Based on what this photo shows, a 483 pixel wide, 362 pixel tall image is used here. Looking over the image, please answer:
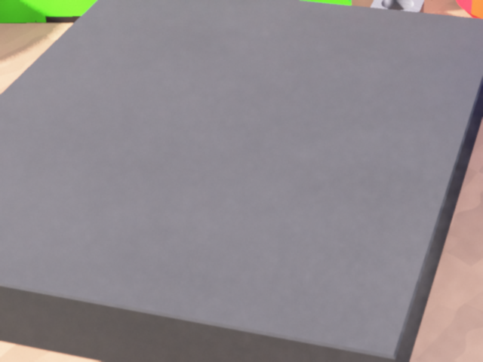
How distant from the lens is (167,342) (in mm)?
380

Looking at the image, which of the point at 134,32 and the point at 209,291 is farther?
the point at 134,32

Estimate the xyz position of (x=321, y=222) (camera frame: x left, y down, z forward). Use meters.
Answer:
(-0.029, 0.015, 0.414)

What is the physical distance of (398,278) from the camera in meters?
0.385

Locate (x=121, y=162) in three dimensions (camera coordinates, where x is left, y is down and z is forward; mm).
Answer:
(47, -7, 454)

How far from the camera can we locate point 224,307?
37.6 cm

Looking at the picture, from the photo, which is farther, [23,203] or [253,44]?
[253,44]

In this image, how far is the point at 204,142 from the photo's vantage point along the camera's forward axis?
46.5 centimetres

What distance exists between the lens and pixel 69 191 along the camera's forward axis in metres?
0.437

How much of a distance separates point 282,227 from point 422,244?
0.164ft

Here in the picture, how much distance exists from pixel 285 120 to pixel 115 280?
122 mm

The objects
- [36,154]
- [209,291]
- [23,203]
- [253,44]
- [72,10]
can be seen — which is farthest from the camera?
[72,10]

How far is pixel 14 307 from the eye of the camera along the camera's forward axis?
394mm

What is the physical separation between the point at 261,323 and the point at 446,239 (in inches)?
4.39

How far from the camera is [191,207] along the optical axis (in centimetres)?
42.6

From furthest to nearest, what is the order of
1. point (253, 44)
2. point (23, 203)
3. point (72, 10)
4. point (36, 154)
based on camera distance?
point (72, 10) > point (253, 44) > point (36, 154) > point (23, 203)

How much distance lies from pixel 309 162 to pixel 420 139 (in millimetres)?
47

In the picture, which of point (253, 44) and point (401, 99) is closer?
point (401, 99)

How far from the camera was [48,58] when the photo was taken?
0.533m

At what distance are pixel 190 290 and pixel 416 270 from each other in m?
0.077

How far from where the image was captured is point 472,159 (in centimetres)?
49.8

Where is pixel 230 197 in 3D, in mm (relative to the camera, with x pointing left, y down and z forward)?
(4, 6, 430)

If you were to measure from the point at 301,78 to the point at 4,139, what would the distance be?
0.431ft
